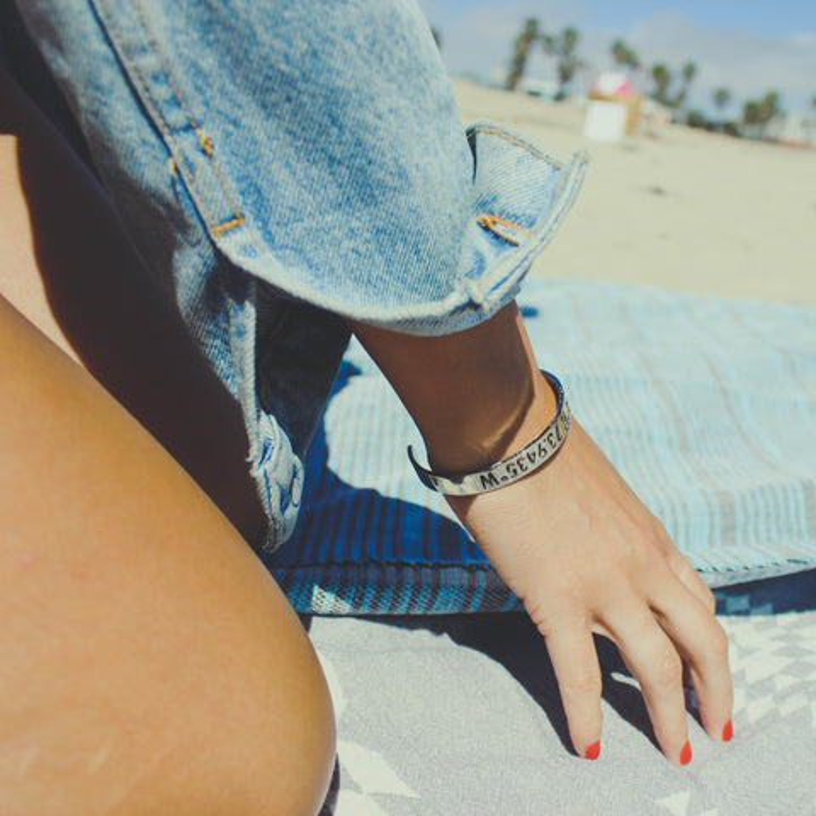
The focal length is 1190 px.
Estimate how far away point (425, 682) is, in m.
0.534
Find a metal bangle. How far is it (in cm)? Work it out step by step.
Position in the image: (507, 464)
Endpoints: (437, 492), (570, 420)
Size in pixels = √((570 − 437)² + (492 − 420)²) = 151 px
Real size ≈ 6.0 cm
Distance = focal length × real size / size in pixels = 1190 × 6.0 / 151 = 47.3 cm
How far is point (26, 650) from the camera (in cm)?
37.5
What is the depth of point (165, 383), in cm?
54.6
